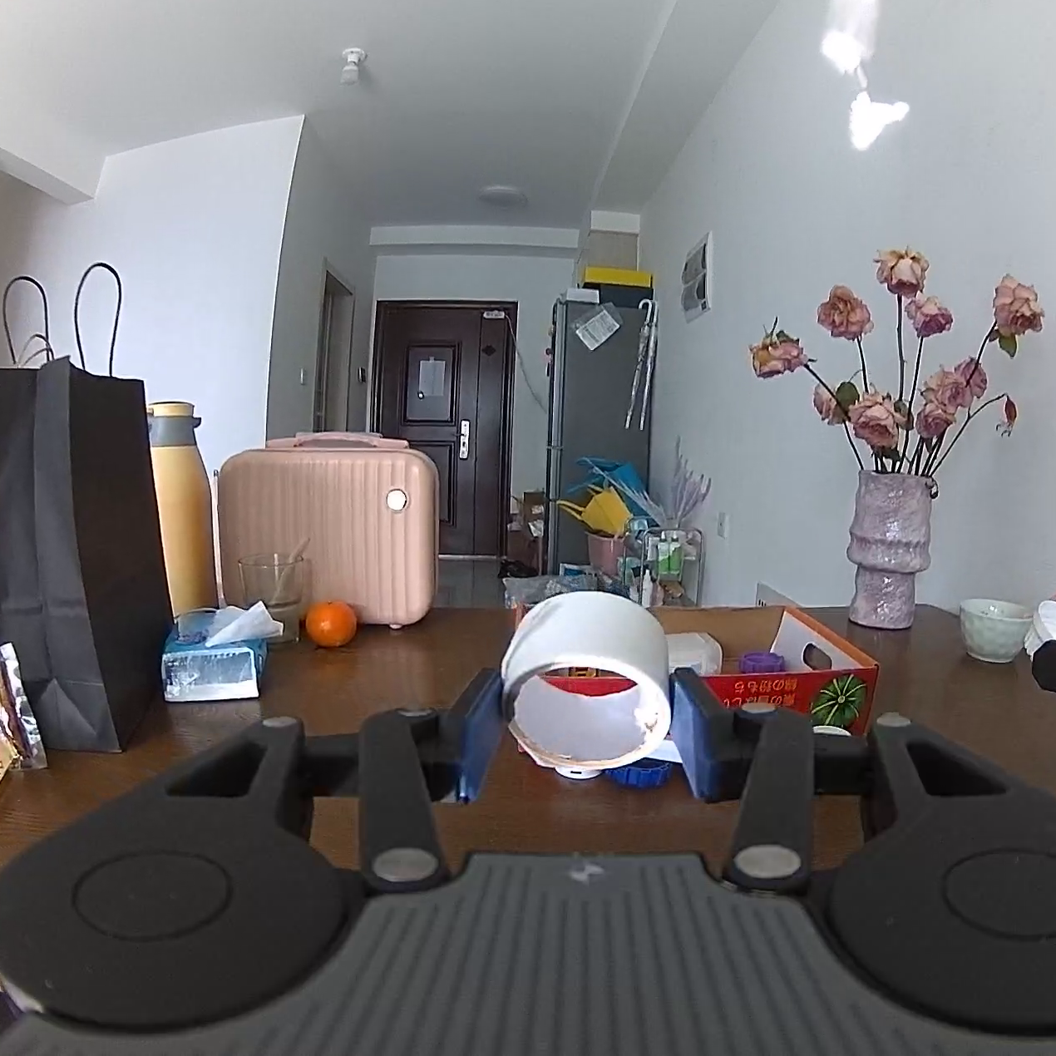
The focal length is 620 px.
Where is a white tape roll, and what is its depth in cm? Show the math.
Location: (585, 629)
Edge pixels: (581, 592), (589, 769)
Size in pixels = sqrt((589 - 581)**2 + (769 - 592)**2) = 177 px
Actual size ~ 4.0 cm
Distance from the camera = focal length * actual size / size in pixels = 620 * 4.0 / 177 = 14.0 cm
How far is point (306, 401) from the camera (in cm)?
327.0
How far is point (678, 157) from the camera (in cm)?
278.1
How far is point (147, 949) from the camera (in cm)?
3.7
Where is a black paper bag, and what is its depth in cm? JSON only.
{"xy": [86, 525], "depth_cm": 37.7}
